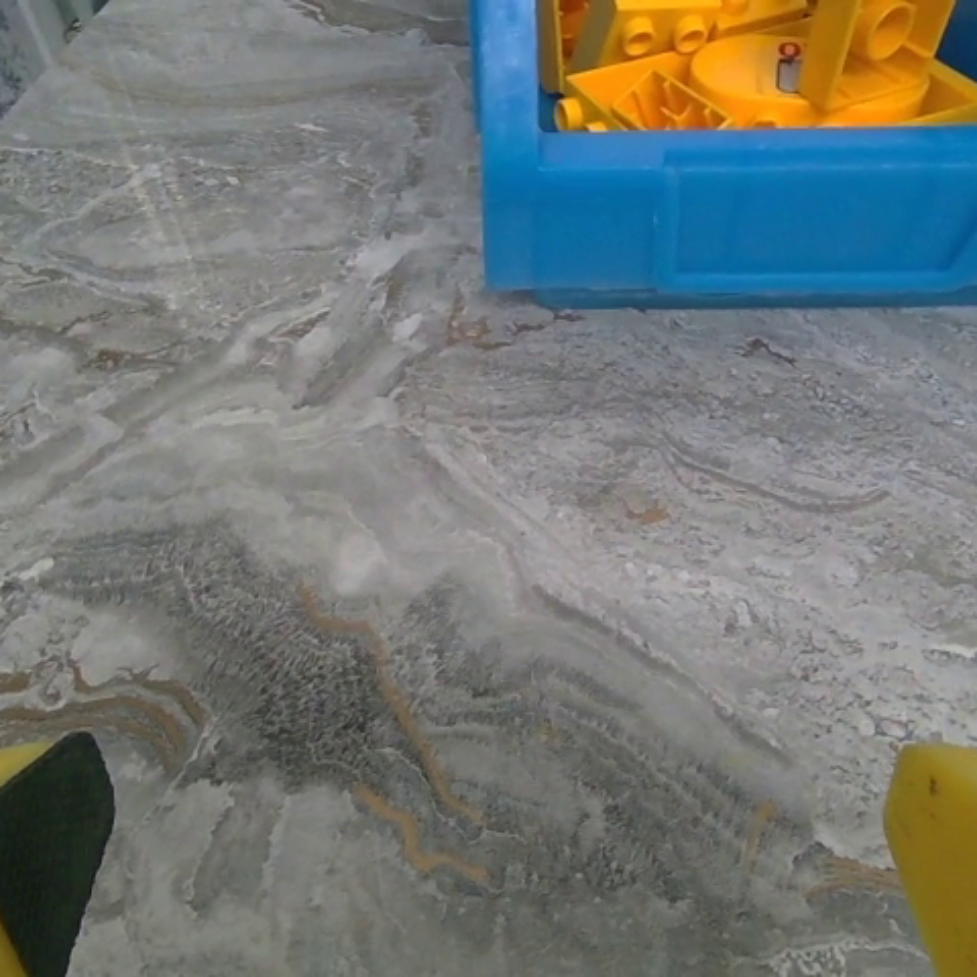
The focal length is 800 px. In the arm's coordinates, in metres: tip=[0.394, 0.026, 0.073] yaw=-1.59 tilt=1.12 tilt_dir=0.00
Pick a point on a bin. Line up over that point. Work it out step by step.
Bin: at (792, 214)
Going straight down, the gripper lands at: (498, 895)
Gap right in the picture ≈ 0.067 m
Gap up in the picture ≈ 0.126 m
Picture right, in the arm's axes = (cos(yaw), sin(yaw)) = (cos(-1.59), sin(-1.59)) = (-0.019, -1.000)
Picture up, in the arm's axes = (-sin(yaw), cos(yaw)) = (1.000, -0.019)
Move = gap right × picture right + gap up × picture up = 0.067 × (-0.019, -1.000) + 0.126 × (1.000, -0.019) = (0.125, -0.069) m
Goal = tip + move = (0.394, 0.026) + (0.125, -0.069) = (0.519, -0.043) m
Length of the move = √(0.125² + (-0.069)²) = 0.143 m
Lined up already (within 0.02 m)? 0.143 ≥ 0.02, so no
